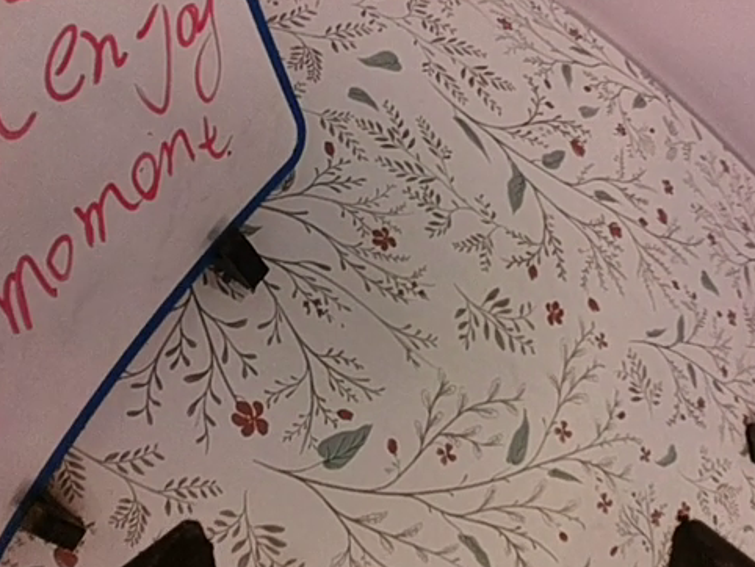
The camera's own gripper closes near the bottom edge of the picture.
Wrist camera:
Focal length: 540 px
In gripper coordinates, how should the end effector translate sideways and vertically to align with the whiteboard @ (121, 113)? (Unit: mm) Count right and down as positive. (-121, -73)
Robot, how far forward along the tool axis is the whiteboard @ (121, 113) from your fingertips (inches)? 4.7
